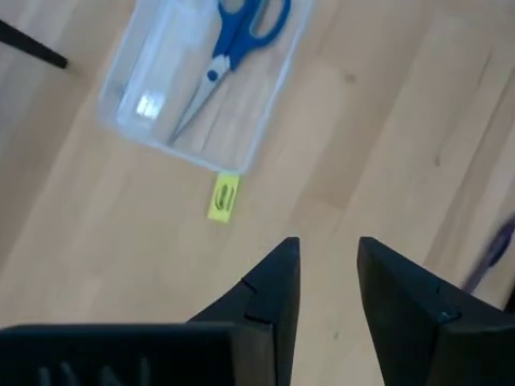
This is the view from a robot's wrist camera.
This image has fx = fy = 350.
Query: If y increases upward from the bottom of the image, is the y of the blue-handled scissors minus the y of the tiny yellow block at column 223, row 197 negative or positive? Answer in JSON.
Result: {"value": "positive"}
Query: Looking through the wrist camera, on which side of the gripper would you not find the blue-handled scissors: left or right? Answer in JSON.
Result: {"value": "right"}
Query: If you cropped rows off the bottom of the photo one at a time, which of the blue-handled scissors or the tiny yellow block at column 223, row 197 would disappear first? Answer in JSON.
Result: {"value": "the tiny yellow block"}
